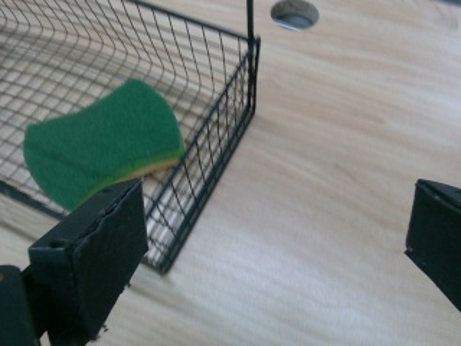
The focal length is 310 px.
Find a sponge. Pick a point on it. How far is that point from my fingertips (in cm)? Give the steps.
Where the fingertips would meet: pixel (274, 191), depth ≈ 11.2 cm
Sponge: pixel (100, 147), depth ≈ 23.6 cm
Ahead = object depth − fingertip depth = 23.6 − 11.2 = 12.4 cm
Right of the fingertips ≈ -12.2 cm
Down from the fingertips ≈ -2.5 cm
Distance = √(ahead² + right² + down²) = √(12.4² + (-12.2)² + (-2.5)²) = 17.6 cm
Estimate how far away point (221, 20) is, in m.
0.311
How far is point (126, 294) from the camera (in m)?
0.194
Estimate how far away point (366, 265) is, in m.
0.204
